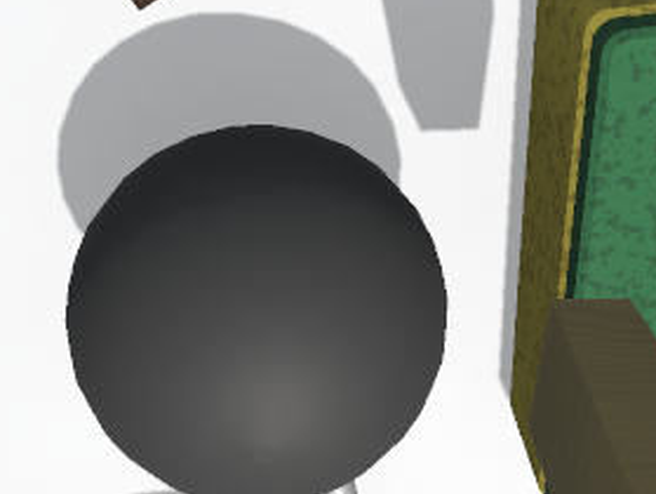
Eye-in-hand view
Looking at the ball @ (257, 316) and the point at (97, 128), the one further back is the point at (97, 128).
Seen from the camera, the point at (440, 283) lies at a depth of 0.133 m.
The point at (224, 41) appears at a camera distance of 0.146 m.
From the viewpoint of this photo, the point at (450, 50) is 0.150 m away.
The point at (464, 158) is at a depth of 0.162 m.
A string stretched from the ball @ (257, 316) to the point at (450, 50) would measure 0.061 m.
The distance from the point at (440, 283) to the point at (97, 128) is 0.063 m.
